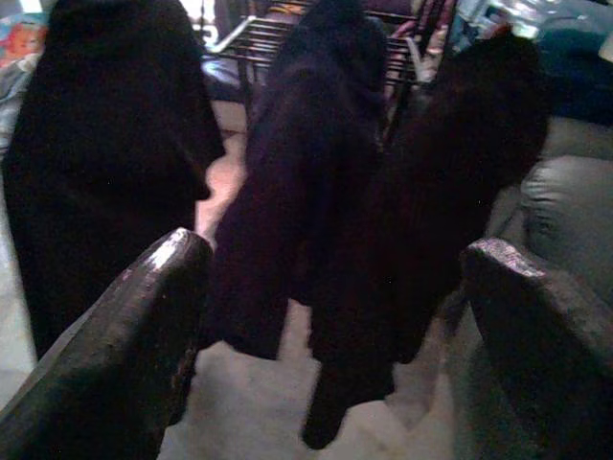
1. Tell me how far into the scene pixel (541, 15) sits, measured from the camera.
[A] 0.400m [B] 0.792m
B
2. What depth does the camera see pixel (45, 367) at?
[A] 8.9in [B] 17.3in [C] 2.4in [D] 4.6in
C
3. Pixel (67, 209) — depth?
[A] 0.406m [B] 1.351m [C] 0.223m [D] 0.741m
A
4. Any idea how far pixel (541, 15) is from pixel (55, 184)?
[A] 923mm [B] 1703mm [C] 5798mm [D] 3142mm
A
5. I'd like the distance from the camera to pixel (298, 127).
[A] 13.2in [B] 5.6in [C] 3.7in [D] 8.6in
A
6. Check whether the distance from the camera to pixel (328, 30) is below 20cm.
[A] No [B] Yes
A
